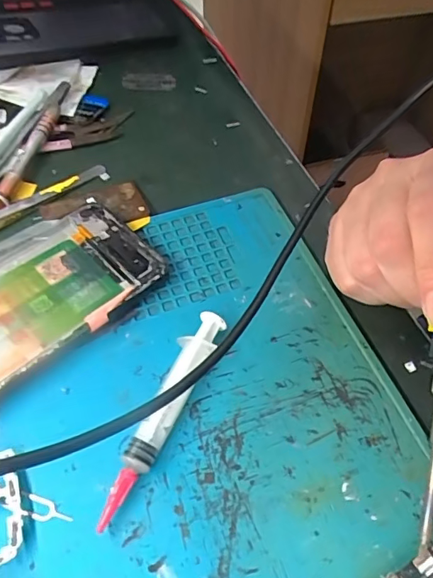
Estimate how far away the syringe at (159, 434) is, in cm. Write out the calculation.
Endpoints: (214, 312), (97, 532)
Actual span ≈ 11.6 cm
Apparent span = √((214 - 97)² + (532 - 312)²) = 249 px
Focal length ≈ 480 px
Depth = focal length · actual span / apparent span = 480 · 11.6 / 249 = 22.4 cm
